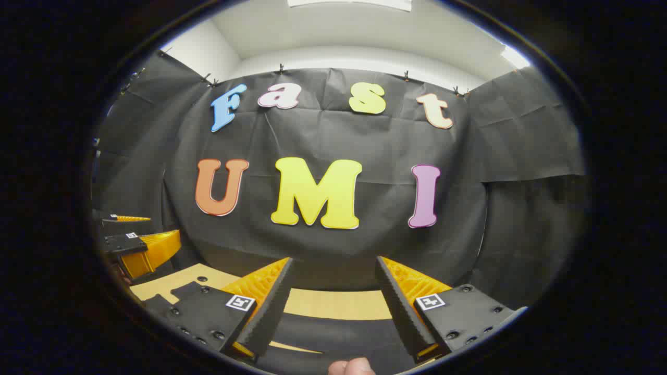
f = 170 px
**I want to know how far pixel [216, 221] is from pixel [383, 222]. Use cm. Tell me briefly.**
Straight-line distance, pixel [216, 221] to pixel [383, 222]: 71.7 centimeters.

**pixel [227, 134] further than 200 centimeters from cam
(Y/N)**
N

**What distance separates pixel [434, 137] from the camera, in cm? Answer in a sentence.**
The z-distance from the camera to pixel [434, 137] is 70.7 centimeters.

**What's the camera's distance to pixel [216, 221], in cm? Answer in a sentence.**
Measured from the camera, pixel [216, 221] is 58.7 centimeters away.

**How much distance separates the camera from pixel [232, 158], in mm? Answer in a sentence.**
Pixel [232, 158] sits 623 millimeters from the camera.

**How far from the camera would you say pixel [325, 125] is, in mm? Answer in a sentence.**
The distance from the camera to pixel [325, 125] is 686 millimeters.

